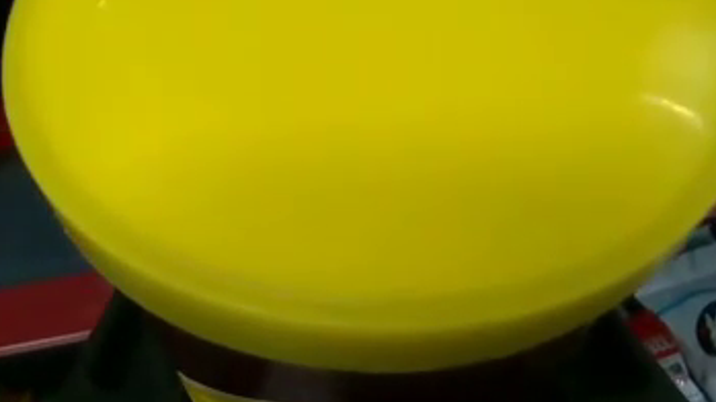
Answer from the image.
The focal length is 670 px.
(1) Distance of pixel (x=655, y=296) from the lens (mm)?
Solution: 746 millimetres, roughly.
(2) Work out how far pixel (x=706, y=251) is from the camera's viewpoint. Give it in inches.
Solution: It's about 30.5 inches away.
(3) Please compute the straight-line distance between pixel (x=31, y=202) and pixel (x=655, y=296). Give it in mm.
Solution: About 633 millimetres.
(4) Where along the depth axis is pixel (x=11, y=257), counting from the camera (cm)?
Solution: Roughly 36.9 centimetres from the viewpoint.
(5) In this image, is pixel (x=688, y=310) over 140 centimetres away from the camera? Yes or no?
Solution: No
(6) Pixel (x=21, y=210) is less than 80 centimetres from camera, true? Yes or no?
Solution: Yes
